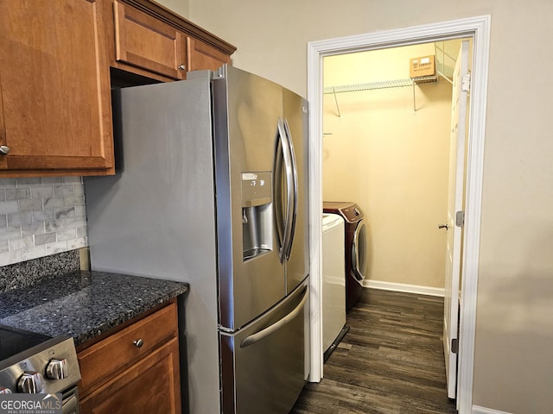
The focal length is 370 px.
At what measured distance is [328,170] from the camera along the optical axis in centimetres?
430

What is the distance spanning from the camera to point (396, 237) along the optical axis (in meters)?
4.07

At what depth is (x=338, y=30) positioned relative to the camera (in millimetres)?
2084

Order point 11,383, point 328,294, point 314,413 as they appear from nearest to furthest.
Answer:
point 11,383
point 314,413
point 328,294

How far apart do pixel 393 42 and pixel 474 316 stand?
1.51 m

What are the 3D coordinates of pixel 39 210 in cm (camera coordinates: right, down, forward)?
(-104, 2, 164)

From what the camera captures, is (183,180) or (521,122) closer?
(183,180)

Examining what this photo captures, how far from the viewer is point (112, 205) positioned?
1.69 m

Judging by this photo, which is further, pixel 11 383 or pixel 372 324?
pixel 372 324

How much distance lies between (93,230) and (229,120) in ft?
2.93

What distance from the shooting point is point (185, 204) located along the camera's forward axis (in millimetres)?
1524

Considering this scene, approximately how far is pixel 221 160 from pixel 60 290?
2.73 ft

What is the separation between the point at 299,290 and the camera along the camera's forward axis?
207 cm

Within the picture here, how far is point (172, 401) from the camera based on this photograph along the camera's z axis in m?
1.53

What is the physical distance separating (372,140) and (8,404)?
3794 mm

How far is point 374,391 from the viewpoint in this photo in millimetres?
2320

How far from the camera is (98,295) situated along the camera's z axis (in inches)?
56.2

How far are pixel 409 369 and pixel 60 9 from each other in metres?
2.76

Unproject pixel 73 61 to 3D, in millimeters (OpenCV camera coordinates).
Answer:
(-738, -528, 1352)

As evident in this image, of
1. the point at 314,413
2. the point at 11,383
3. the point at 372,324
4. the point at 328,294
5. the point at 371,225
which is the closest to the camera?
the point at 11,383

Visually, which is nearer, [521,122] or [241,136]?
[241,136]

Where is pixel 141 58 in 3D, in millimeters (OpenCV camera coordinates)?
(-593, -654, 1635)

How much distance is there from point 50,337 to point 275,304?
959 millimetres
